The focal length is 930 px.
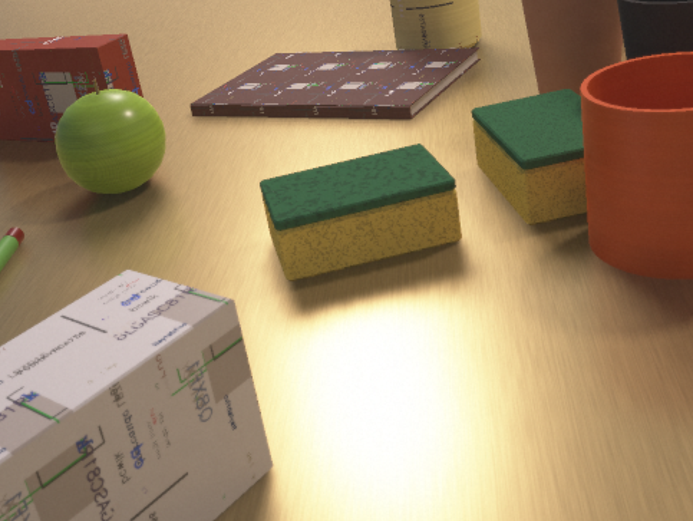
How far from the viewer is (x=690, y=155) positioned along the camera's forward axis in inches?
16.76

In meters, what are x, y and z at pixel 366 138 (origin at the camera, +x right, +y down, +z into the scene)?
(0.015, -0.091, 0.694)

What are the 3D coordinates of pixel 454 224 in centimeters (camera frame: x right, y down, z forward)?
(5.9, -2.0, 51.7)

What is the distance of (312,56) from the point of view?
886mm

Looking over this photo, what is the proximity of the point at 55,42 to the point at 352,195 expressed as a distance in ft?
1.32

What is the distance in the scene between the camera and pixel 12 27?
137.8 centimetres

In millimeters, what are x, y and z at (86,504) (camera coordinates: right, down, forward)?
(-84, 79, 302)

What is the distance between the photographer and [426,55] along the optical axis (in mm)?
825

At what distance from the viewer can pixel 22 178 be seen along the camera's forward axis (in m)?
0.74

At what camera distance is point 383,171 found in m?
0.53

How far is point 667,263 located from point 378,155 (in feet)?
0.58

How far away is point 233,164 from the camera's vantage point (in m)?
0.69

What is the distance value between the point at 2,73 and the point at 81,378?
0.58 m

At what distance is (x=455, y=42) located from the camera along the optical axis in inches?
33.18

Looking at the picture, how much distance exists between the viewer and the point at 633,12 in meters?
0.53
